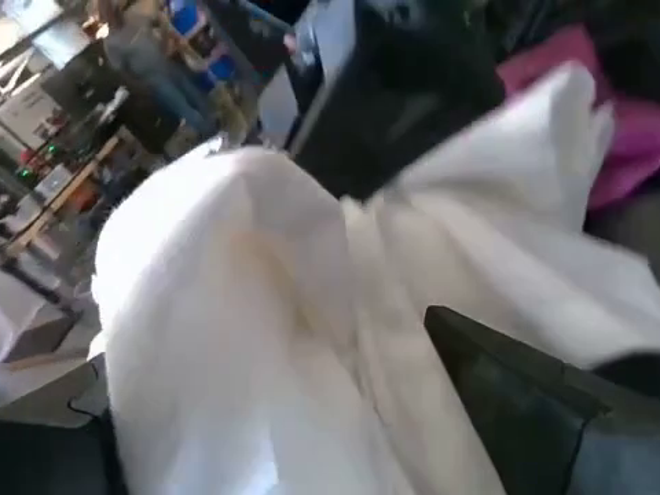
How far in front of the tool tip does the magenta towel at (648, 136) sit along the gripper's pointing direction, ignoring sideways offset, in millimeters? 182 millimeters
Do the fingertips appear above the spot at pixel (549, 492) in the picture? yes
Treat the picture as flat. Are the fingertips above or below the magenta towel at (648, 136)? below
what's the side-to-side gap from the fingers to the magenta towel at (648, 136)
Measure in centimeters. 21.7 centimeters right
